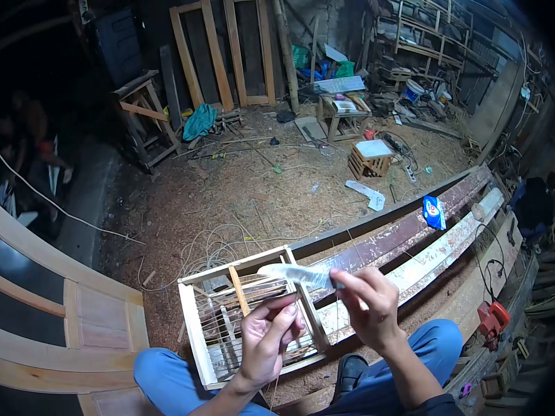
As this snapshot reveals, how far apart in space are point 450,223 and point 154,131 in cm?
304.4

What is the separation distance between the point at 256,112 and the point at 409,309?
2252mm

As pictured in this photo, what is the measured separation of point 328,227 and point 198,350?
1.239 m

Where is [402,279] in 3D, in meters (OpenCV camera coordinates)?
(0.478, 0.265, 0.676)

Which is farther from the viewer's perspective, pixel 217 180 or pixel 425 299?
pixel 217 180

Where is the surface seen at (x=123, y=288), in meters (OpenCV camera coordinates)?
(-0.918, 0.488, 0.968)

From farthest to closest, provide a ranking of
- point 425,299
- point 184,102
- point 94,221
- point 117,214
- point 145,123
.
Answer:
point 184,102
point 145,123
point 117,214
point 94,221
point 425,299

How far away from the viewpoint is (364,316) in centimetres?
23.2

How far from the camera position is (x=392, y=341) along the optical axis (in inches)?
8.82

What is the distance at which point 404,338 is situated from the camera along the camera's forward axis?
232 millimetres

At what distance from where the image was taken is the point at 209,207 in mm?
1521

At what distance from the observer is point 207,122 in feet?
6.354

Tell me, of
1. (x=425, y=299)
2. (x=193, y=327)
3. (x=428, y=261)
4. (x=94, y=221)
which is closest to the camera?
(x=193, y=327)

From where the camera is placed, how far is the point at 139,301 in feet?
3.489

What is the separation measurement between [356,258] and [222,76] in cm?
231.4

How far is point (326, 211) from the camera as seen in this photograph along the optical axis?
4.927 feet

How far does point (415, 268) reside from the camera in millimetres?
689

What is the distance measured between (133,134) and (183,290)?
1881 millimetres

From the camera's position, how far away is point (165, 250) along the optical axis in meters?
1.327

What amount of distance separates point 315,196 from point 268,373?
1.408m

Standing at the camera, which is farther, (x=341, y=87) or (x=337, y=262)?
(x=341, y=87)

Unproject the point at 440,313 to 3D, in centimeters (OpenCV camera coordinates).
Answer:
(65.7, 40.9, 57.8)
